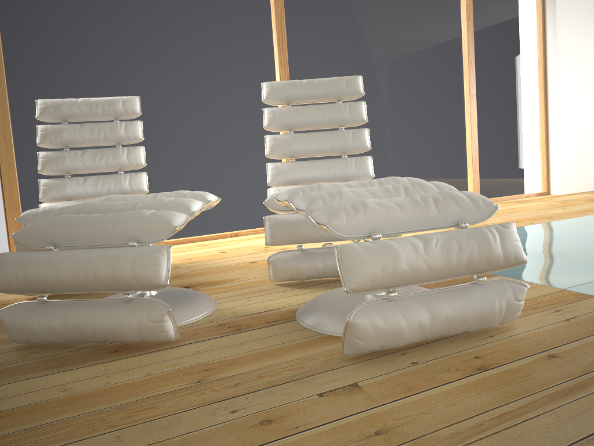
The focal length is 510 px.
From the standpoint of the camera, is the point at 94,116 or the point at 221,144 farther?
the point at 221,144

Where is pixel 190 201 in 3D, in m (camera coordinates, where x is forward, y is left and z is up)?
(1.76, 0.37, 0.02)

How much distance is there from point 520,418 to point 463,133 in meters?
4.01

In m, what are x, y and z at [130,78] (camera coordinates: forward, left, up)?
(3.41, 1.10, 0.86)

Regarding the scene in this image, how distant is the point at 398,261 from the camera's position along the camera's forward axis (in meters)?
1.28

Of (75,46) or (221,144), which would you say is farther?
(221,144)

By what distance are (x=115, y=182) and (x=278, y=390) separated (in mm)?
1994

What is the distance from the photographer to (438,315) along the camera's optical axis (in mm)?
1335

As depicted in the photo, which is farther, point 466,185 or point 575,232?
point 466,185

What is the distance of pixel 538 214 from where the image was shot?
12.5 feet

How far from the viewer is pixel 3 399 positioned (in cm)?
123

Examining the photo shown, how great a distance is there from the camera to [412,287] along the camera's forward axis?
70.4 inches

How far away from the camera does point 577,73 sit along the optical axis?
5095 mm

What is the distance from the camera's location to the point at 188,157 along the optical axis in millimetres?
3600

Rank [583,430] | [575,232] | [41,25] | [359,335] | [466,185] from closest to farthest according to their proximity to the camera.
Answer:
[583,430], [359,335], [575,232], [41,25], [466,185]

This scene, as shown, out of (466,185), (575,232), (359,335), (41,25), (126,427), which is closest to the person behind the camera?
(126,427)

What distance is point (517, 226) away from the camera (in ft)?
10.8

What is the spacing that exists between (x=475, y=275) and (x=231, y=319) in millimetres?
810

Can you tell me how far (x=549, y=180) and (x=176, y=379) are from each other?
16.0 feet

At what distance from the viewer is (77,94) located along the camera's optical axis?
3.27 metres

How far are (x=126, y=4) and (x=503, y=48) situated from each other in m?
3.40

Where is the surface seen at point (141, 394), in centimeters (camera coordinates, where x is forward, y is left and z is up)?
(121, 36, -44)

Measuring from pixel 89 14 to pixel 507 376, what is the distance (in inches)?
126
